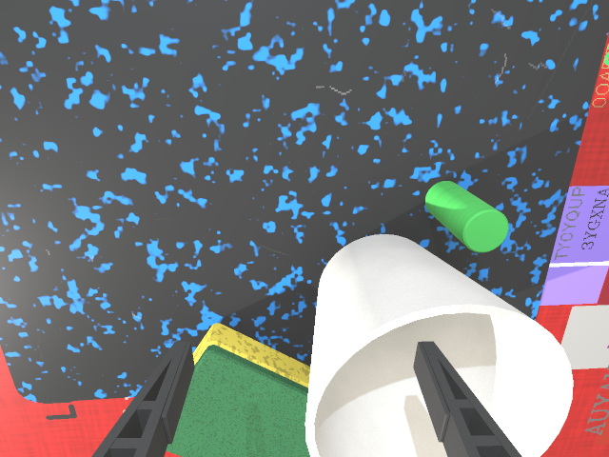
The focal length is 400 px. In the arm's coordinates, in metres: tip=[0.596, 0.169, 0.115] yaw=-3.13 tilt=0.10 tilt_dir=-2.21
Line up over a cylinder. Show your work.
Cylinder: at (467, 216)
Going straight down, the gripper lands at: (290, 233)
Error right in the picture ≈ 0.067 m
Error up in the picture ≈ 0.022 m
Picture right, in the arm's axes = (cos(yaw), sin(yaw)) = (cos(-3.13), sin(-3.13)) = (-1.000, -0.012)
Picture up, in the arm's axes = (-sin(yaw), cos(yaw)) = (0.012, -1.000)
Move = error right × picture right + error up × picture up = 0.067 × (-1.000, -0.012) + 0.022 × (0.012, -1.000) = (-0.067, -0.023) m
Target = tip + move = (0.596, 0.169) + (-0.067, -0.023) = (0.529, 0.146) m
Distance to move = √((-0.067)² + (-0.023)²) = 0.071 m
Lined up before moving (within 0.02 m)? 0.071 ≥ 0.02, so no
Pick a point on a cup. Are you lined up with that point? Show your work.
Cup: at (383, 372)
Going straight down, the gripper lands at: (290, 233)
Error right in the picture ≈ 0.045 m
Error up in the picture ≈ -0.067 m
Picture right, in the arm's axes = (cos(yaw), sin(yaw)) = (cos(-3.13), sin(-3.13)) = (-1.000, -0.012)
Picture up, in the arm's axes = (-sin(yaw), cos(yaw)) = (0.012, -1.000)
Move = error right × picture right + error up × picture up = 0.045 × (-1.000, -0.012) + (-0.067) × (0.012, -1.000) = (-0.046, 0.066) m
Target = tip + move = (0.596, 0.169) + (-0.046, 0.066) = (0.550, 0.235) m
Distance to move = √((-0.046)² + 0.066²) = 0.080 m
Lined up (within 0.02 m)? 0.080 ≥ 0.02, so no
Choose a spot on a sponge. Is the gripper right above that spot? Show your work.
Sponge: at (243, 401)
Going straight down, the gripper lands at: (290, 233)
Error right in the picture ≈ -0.026 m
Error up in the picture ≈ -0.083 m
Picture right, in the arm's axes = (cos(yaw), sin(yaw)) = (cos(-3.13), sin(-3.13)) = (-1.000, -0.012)
Picture up, in the arm's axes = (-sin(yaw), cos(yaw)) = (0.012, -1.000)
Move = error right × picture right + error up × picture up = -0.026 × (-1.000, -0.012) + (-0.083) × (0.012, -1.000) = (0.025, 0.083) m
Target = tip + move = (0.596, 0.169) + (0.025, 0.083) = (0.621, 0.252) m
Distance to move = √(0.025² + 0.083²) = 0.087 m
Lined up (within 0.02 m)? 0.087 ≥ 0.02, so no
